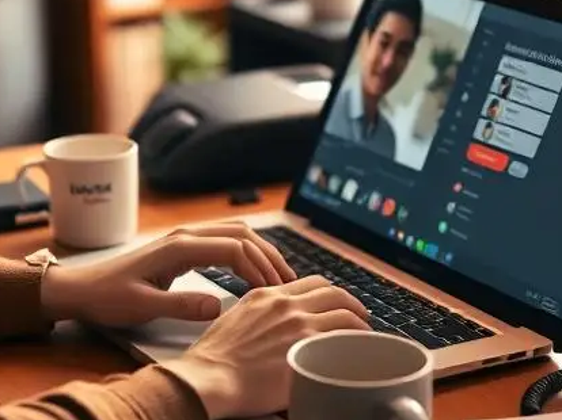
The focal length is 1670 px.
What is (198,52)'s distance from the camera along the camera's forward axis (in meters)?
3.56

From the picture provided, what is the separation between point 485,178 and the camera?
146 cm

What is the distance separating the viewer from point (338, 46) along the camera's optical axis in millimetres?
2904

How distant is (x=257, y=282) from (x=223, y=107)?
1.50 feet

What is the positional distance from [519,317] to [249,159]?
517 mm

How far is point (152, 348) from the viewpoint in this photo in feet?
4.43

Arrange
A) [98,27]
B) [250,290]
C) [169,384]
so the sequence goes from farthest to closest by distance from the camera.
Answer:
[98,27]
[250,290]
[169,384]

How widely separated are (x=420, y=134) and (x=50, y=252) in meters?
0.37

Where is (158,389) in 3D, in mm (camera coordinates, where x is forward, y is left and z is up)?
(1172, 86, -125)

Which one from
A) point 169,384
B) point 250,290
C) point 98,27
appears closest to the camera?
point 169,384

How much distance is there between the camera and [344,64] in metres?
1.67

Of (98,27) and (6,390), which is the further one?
(98,27)

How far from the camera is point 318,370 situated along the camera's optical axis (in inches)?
45.8

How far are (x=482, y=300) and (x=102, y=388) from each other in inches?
15.0

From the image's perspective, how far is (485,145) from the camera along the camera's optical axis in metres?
1.47

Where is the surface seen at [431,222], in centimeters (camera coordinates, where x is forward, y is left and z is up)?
(150, -13, -1)

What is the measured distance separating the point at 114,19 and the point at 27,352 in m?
2.39

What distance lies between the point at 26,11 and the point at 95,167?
208cm

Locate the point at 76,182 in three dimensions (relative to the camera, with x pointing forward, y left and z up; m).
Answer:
(1.60, 0.20, 0.03)

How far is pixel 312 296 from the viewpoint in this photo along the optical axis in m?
1.30

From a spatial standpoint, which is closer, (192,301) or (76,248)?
(192,301)

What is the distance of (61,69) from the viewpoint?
393cm
